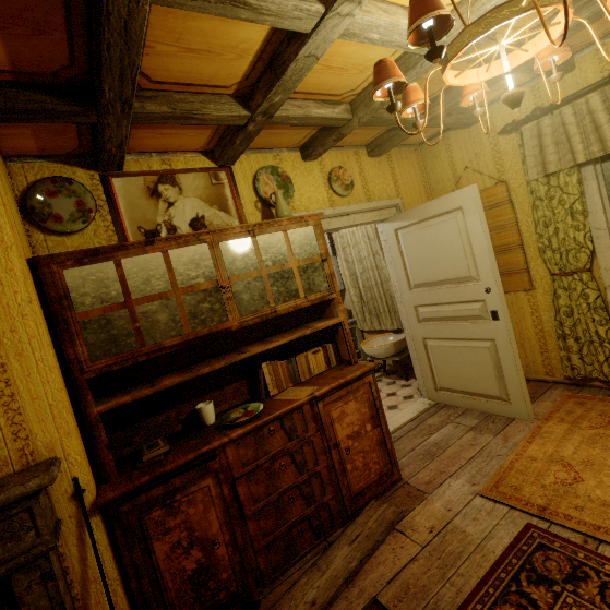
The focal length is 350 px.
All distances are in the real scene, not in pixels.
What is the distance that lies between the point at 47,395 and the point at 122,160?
1504 mm

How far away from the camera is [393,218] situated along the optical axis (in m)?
3.63

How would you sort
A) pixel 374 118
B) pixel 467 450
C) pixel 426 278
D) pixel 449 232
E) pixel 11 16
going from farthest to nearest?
pixel 426 278 → pixel 449 232 → pixel 467 450 → pixel 374 118 → pixel 11 16

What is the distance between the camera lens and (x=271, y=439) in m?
2.29

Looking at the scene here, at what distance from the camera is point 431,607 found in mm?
1786

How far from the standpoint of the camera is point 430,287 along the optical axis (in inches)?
138

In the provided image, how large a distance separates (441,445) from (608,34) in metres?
3.53

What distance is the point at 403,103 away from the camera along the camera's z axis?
5.58 ft

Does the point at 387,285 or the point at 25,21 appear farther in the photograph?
the point at 387,285

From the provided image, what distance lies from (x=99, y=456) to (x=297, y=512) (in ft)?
4.08

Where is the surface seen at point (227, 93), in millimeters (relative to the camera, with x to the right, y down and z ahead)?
(-459, -1273, 2052)

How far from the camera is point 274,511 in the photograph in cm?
228

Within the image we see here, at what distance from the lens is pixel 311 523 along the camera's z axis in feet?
7.88

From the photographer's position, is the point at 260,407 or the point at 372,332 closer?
the point at 260,407

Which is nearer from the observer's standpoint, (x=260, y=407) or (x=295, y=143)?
(x=260, y=407)

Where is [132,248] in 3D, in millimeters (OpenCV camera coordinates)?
(-997, -336, 2064)

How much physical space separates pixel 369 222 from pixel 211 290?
2045mm

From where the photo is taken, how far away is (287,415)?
2.36 metres

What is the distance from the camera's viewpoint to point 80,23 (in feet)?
4.41

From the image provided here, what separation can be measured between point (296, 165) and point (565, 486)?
3176 mm

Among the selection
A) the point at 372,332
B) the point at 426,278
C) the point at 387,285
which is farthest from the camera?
the point at 372,332

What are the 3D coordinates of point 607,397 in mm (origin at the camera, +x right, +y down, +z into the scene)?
(2678, 813, 3014)

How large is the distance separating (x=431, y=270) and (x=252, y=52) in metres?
2.45
